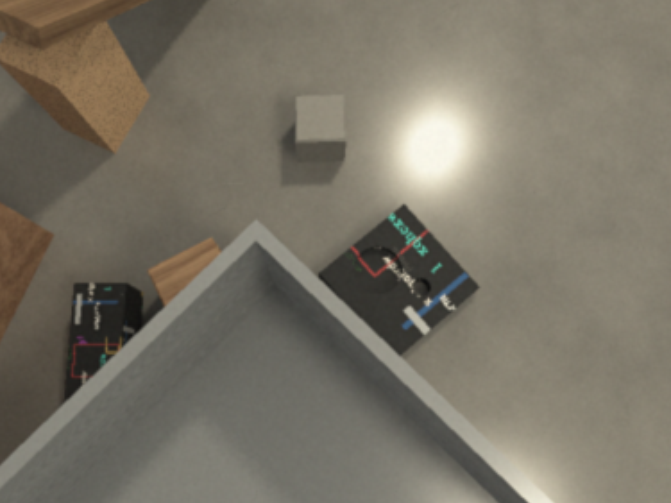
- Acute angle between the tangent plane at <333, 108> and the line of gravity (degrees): 88
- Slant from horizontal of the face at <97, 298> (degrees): 0
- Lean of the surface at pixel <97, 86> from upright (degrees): 0
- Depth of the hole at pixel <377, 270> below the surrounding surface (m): 0.006
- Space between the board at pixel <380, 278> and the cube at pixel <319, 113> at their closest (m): 0.052
